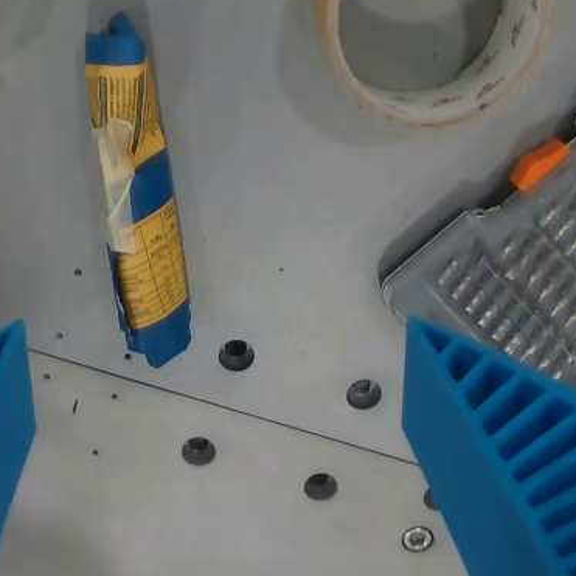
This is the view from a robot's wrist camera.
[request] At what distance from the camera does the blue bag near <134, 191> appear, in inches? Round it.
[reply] The camera is 16 inches from the blue bag near <134, 191>.
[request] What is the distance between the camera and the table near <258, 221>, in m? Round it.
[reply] Looks like 0.45 metres.
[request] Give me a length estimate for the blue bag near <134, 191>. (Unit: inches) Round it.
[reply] Probably 6 inches.
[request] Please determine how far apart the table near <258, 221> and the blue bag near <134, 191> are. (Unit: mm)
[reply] Best guess: 69 millimetres.
